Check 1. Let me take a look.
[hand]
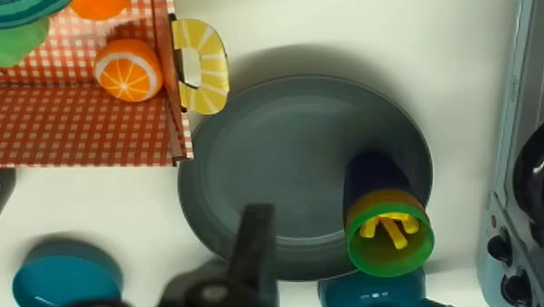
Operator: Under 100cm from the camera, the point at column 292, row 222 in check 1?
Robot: yes
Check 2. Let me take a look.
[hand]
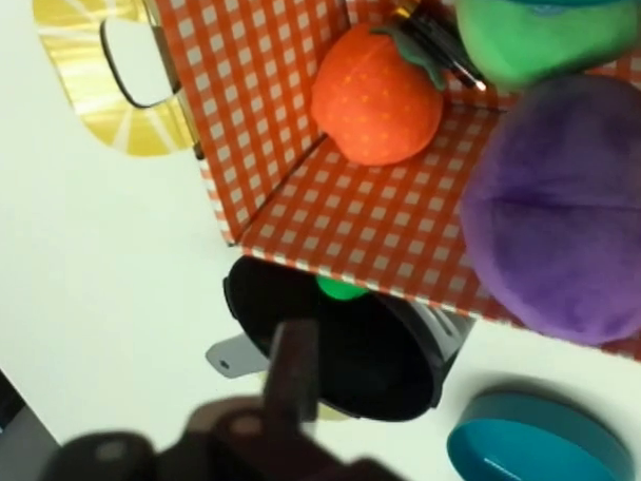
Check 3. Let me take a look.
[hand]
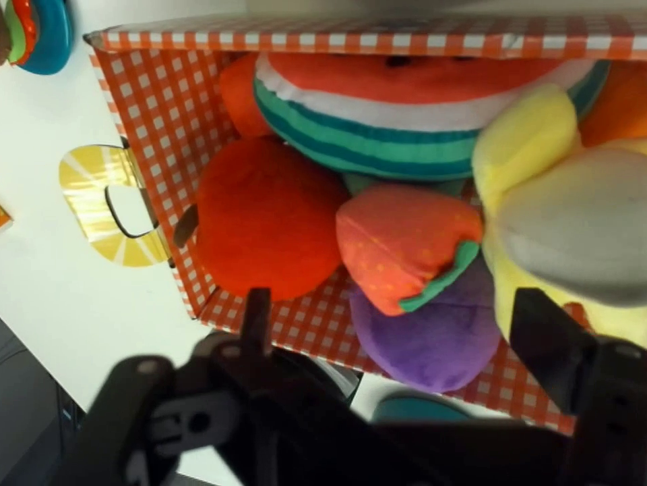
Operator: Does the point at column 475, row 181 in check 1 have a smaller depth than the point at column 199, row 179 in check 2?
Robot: no
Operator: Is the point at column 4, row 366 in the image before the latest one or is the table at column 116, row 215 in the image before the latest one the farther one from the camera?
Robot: the point at column 4, row 366 in the image before the latest one
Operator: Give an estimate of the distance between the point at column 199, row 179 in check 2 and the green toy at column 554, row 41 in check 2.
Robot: about 30cm
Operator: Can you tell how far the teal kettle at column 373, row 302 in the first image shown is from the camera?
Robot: about 68cm
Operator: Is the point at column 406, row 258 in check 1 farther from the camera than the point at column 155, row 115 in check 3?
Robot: yes
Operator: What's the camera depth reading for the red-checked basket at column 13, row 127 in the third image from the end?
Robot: about 58cm
